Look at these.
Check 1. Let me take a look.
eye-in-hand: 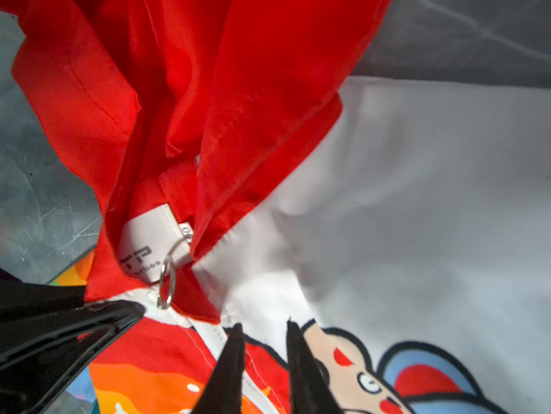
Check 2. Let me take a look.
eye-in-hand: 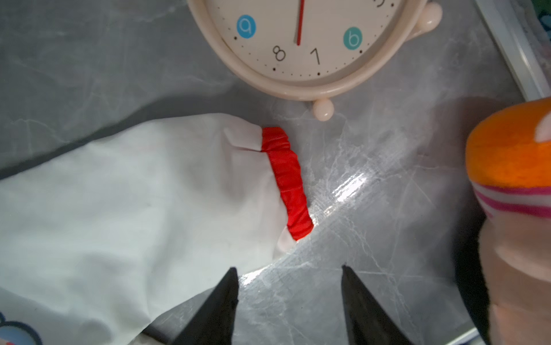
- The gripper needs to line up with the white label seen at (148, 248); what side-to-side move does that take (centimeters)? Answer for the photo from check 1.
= 4.9 left
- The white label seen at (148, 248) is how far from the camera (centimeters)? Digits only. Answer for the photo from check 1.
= 10.6
